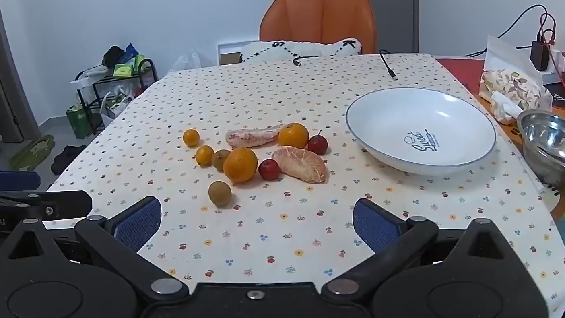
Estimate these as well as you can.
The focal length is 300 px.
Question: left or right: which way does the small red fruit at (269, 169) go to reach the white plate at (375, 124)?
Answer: Right.

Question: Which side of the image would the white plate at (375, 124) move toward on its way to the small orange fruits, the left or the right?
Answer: Left.

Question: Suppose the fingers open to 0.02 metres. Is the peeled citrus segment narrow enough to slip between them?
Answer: No.

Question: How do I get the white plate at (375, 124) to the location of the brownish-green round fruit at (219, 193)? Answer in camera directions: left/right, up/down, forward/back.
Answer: Left: 0.209 metres, down: 0.075 metres, back: 0.087 metres.

